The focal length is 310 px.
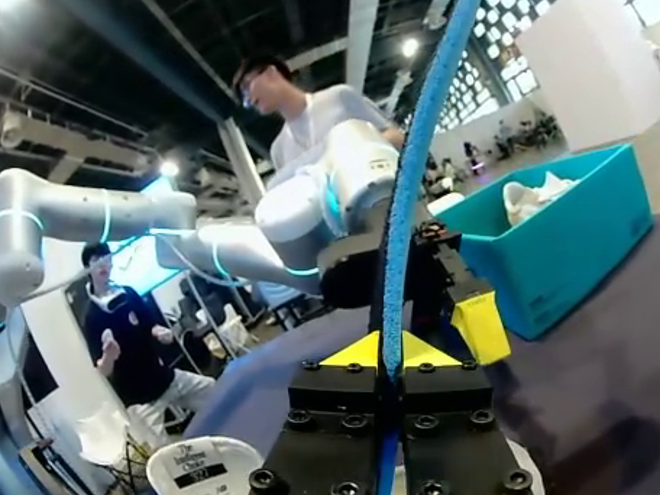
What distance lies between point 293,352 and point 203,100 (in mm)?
6116

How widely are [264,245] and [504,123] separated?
7.39m

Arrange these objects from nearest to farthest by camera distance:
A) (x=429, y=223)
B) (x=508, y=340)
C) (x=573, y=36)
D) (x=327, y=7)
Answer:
1. (x=429, y=223)
2. (x=508, y=340)
3. (x=573, y=36)
4. (x=327, y=7)

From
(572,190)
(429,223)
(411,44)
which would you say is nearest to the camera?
(429,223)

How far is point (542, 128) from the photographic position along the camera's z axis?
5199 millimetres

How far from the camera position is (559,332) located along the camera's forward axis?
263 mm

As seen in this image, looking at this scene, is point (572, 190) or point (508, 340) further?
point (508, 340)

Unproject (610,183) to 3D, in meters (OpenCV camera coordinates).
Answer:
(0.352, -0.077, 0.260)

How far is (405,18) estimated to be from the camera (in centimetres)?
535.8

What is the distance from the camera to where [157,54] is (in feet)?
12.45

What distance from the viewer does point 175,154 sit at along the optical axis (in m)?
6.44

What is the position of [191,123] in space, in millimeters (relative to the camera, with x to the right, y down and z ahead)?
(-3351, -2724, 6185)

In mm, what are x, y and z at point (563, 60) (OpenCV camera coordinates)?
(4064, -3398, 3493)

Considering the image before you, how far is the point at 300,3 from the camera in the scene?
167.61 inches

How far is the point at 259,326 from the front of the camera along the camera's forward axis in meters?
4.80

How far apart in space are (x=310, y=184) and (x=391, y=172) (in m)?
0.12

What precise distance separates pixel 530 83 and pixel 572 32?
210.8 cm

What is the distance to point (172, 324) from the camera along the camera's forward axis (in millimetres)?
3168

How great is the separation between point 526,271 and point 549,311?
66 millimetres

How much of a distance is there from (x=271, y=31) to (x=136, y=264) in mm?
5099

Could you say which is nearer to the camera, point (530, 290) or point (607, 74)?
point (530, 290)

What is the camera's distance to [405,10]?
201.34 inches

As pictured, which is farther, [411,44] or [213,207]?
[213,207]
